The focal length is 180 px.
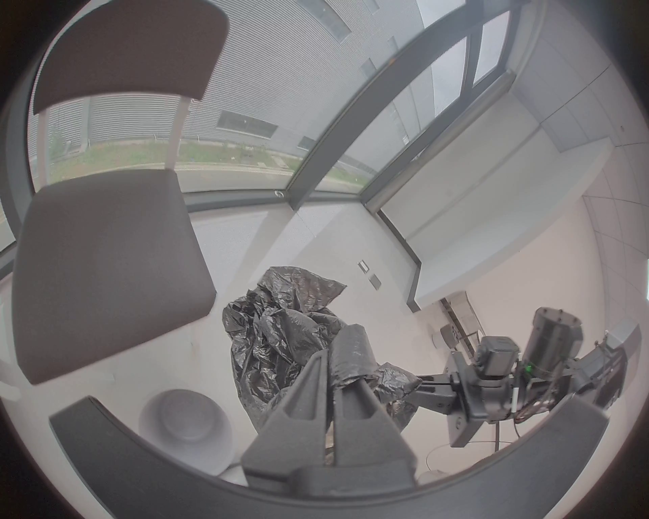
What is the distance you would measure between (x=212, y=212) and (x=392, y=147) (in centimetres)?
173.7

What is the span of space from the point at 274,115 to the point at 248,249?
2.103 ft

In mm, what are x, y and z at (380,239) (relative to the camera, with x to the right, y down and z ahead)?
(656, -236, 1992)

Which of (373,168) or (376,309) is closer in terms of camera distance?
(376,309)

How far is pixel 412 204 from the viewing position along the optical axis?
2.018 m

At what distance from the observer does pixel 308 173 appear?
1054 mm

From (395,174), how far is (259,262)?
1833mm

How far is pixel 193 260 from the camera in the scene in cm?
20.9

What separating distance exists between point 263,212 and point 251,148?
0.373 m

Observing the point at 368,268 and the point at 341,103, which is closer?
the point at 341,103

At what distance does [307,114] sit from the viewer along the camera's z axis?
0.725 meters

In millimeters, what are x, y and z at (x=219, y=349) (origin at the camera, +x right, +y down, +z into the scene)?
(-363, 314, 512)

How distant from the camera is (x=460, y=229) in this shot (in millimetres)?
1835

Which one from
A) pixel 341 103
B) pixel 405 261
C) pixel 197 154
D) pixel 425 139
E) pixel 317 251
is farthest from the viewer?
pixel 405 261

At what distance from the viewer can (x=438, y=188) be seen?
1.798 meters

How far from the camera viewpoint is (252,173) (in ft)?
2.892

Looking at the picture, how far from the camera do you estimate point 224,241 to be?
74.3 centimetres

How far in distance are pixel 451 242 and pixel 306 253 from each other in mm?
1966

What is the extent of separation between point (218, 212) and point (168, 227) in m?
0.694

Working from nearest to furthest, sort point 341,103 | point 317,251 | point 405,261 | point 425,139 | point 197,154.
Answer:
point 197,154, point 341,103, point 317,251, point 425,139, point 405,261

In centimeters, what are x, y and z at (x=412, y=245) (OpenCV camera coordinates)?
(120.1, -19.4, 221.2)

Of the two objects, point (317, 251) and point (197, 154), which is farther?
point (317, 251)

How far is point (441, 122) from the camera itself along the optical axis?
4.454 feet
